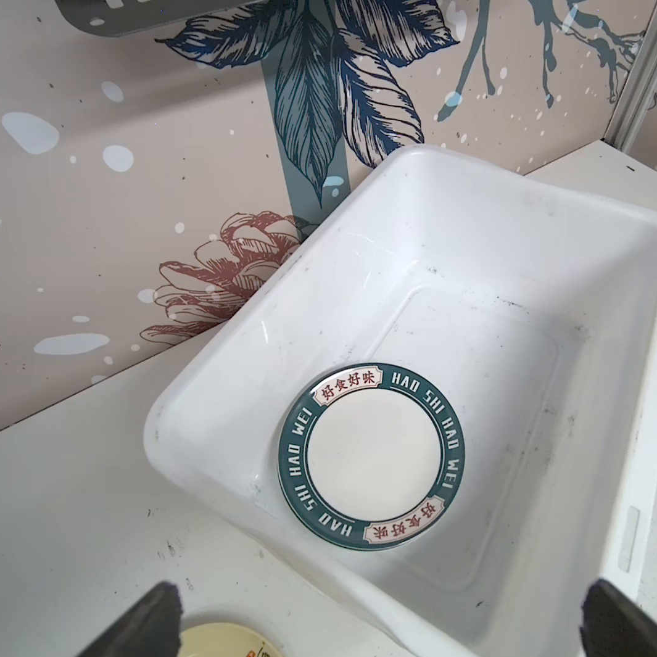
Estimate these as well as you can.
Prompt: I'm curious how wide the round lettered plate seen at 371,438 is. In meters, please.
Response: Around 0.177 meters

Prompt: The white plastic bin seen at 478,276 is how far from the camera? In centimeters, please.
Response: Around 54.6 centimeters

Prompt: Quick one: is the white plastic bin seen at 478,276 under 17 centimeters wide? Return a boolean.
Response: False

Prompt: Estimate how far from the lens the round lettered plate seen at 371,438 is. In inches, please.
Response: Around 16.5 inches

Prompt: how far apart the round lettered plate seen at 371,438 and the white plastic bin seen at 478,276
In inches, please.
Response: Around 10.1 inches

